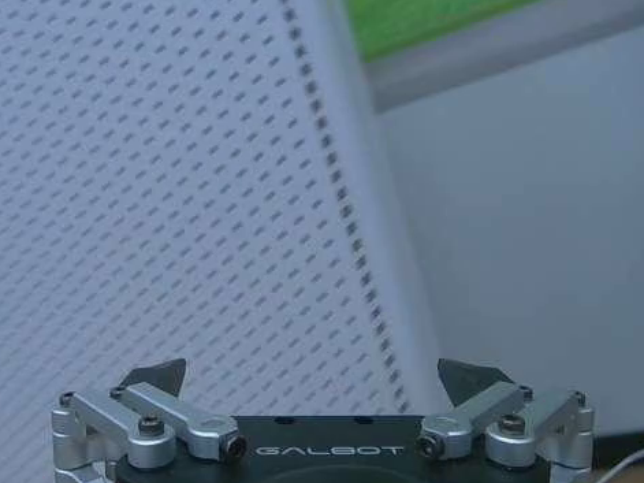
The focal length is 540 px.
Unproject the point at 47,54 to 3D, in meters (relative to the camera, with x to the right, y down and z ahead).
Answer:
(-0.270, -0.184, 0.509)

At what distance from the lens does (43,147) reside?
52.8cm

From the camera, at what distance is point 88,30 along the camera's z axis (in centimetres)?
49.9

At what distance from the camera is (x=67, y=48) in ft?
1.656

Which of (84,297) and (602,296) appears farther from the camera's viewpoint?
(602,296)

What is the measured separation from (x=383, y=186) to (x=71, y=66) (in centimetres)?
32.2

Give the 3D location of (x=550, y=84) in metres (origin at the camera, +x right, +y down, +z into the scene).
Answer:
(0.328, -0.227, 0.798)

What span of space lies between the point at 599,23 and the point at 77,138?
2.292ft

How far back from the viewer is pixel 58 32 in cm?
50.3

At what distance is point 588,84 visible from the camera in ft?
2.594

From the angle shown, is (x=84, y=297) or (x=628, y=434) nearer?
(x=84, y=297)

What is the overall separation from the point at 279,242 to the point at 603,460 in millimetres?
771

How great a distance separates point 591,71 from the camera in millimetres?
786

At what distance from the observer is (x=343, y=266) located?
1.647ft

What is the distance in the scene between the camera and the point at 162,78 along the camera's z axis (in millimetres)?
495

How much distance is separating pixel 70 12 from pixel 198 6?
132mm

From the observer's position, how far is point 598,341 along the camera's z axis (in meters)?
0.889

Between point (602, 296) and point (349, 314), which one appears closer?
point (349, 314)

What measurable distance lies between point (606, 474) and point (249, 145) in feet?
2.746

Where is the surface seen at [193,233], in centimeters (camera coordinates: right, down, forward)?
(-12.6, -0.8, 51.9)

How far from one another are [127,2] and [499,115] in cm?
55.3
